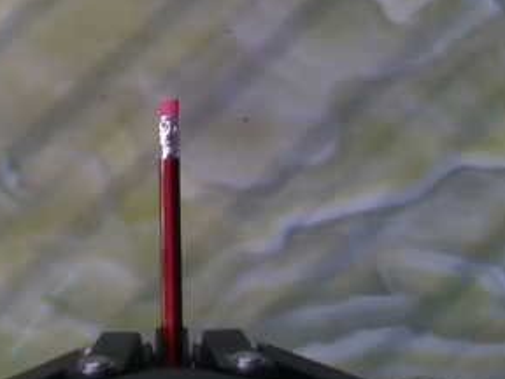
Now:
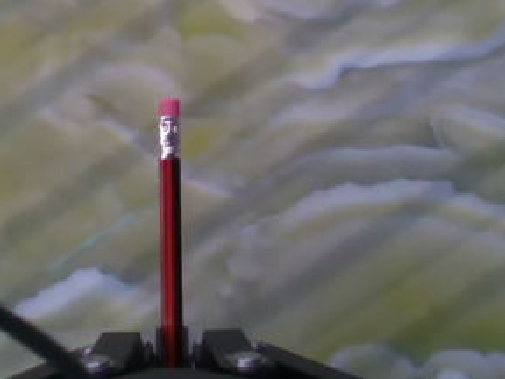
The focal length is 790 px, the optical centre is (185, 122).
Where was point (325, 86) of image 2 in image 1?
[274, 250]
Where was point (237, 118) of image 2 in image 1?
[195, 296]
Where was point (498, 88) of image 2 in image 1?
[437, 227]
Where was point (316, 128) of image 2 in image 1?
[272, 293]
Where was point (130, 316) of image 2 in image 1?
out of view
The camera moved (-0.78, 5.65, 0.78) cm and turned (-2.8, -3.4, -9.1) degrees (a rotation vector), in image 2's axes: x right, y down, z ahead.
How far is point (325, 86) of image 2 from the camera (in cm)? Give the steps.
In image 1: (274, 250)
Lens distortion: small
Without the rotation = (274, 250) rotated by (2.8, 3.4, 9.1) degrees = (302, 228)
Disparity in y = 228 − 86 = 142 px
Pixels from centre = 228 − 122 = 106 px
Depth = (focal length × move down − pixels from centre × move ahead) / disparity = (790 × 5.65 − 106 × 0.78) / 142 = (4463.5 − 82.68) / 142 = 4380.82 / 142 = 30.9 cm
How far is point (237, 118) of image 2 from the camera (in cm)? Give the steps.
In image 1: (195, 296)
Lens distortion: small
Without the rotation = (195, 296) rotated by (2.8, 3.4, 9.1) degrees = (217, 259)
Disparity in y = 259 − 118 = 141 px
Pixels from centre = 259 − 122 = 137 px
Depth = (focal length × move down − pixels from centre × move ahead) / disparity = (790 × 5.65 − 137 × 0.78) / 141 = (4463.5 − 106.86) / 141 = 4356.64 / 141 = 30.9 cm
